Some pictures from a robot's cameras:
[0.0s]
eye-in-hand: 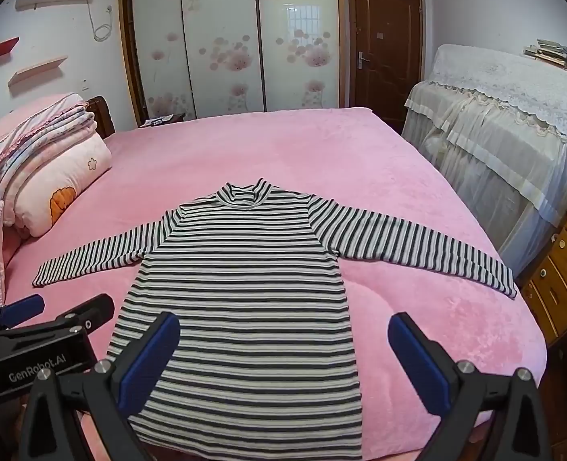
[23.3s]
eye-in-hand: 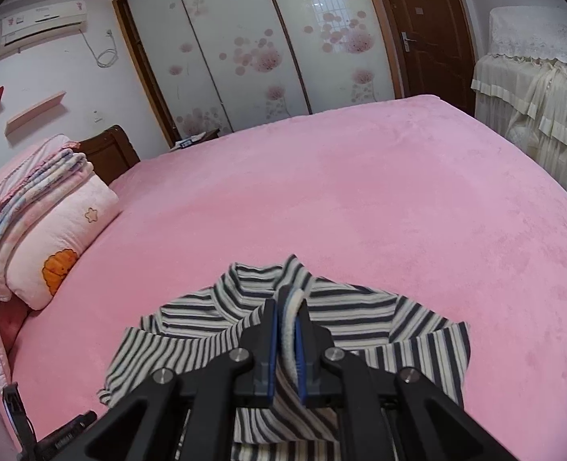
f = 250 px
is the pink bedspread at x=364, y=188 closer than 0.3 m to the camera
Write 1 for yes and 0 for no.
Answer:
0
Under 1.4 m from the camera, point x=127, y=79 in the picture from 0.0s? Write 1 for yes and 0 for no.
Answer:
0
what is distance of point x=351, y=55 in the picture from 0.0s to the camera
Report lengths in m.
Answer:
2.21 m
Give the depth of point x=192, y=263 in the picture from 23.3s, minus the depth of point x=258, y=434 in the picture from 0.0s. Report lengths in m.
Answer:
0.22 m
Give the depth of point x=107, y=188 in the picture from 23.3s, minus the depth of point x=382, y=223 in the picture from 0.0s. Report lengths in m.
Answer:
0.31 m
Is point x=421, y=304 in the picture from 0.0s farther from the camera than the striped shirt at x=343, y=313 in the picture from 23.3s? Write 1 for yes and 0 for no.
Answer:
1
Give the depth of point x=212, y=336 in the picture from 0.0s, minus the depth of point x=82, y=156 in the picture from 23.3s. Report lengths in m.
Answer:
-0.35 m
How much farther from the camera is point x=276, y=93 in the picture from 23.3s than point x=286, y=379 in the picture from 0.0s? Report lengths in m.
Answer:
1.46 m
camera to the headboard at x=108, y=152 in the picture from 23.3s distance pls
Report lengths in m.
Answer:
1.37 m
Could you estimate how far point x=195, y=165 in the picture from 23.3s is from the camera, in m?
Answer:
1.06 m
